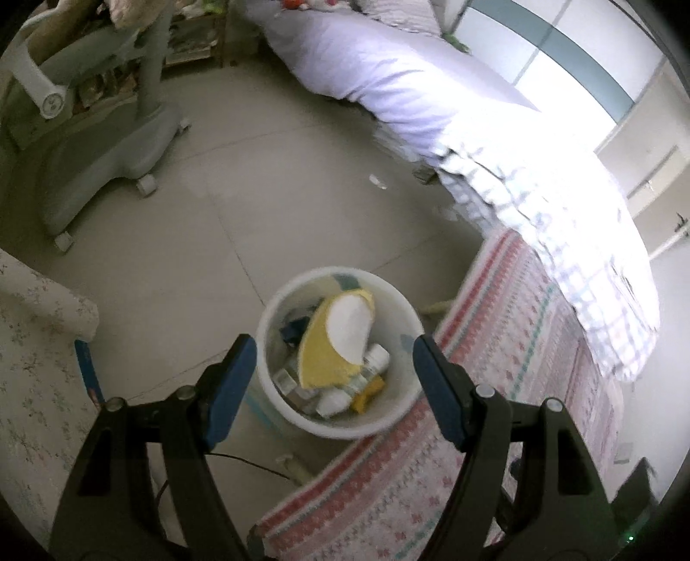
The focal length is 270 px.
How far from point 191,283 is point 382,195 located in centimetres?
61.2

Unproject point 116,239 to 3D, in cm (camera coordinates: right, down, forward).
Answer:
(-55.7, -8.0, 50.3)

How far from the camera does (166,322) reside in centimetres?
47.4

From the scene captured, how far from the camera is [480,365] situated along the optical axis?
0.915 ft

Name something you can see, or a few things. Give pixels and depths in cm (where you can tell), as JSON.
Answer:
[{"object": "checked quilt", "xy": [560, 215]}, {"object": "cable", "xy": [242, 459]}, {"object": "white round bin", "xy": [276, 319], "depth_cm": 27.9}, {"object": "patterned bed cover", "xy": [515, 334], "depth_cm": 31.7}]

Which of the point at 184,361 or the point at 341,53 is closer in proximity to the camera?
the point at 184,361

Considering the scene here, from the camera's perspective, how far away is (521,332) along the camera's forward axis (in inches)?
12.69

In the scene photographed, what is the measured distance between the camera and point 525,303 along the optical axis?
35.0 centimetres

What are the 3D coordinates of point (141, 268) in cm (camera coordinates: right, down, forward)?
(-45.1, -0.7, 50.1)

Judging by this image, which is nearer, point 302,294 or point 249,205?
point 302,294

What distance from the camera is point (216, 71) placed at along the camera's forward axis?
95.5cm

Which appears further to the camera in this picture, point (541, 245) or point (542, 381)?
point (541, 245)

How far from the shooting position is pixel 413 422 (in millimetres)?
231

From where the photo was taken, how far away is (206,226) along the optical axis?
1.952ft

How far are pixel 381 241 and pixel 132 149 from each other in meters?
0.770

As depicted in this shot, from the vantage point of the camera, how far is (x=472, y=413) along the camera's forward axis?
2.56 inches

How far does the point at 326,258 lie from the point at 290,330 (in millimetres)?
325

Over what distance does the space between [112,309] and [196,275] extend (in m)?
0.230
